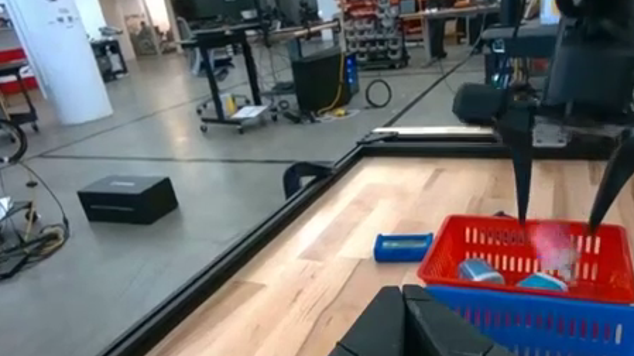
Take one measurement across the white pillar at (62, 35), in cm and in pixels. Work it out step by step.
Actual size ≈ 64.7 cm
Edges: (26, 49), (84, 27)
Size in the image = √((84 - 26)² + (49 - 27)²) = 62 px
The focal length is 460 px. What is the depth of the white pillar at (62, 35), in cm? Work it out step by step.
Distance = focal length · actual size / size in the image = 460 · 64.7 / 62 = 480.0 cm
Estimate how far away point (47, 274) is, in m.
2.437
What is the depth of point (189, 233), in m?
2.654
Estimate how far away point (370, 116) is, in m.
4.400
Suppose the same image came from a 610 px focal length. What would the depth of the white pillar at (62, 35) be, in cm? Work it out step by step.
Distance = focal length · actual size / size in the image = 610 · 64.7 / 62 = 636.6 cm
